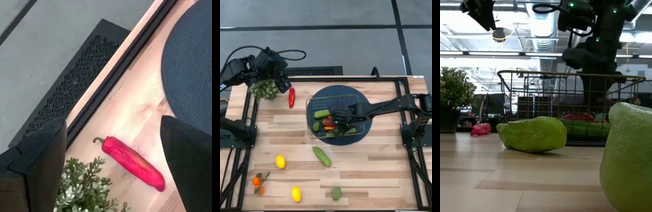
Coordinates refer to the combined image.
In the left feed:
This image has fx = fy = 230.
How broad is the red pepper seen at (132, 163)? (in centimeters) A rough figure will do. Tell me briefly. My estimate is 3 cm.
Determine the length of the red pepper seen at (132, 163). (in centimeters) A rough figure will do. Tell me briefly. Approximately 13 cm.
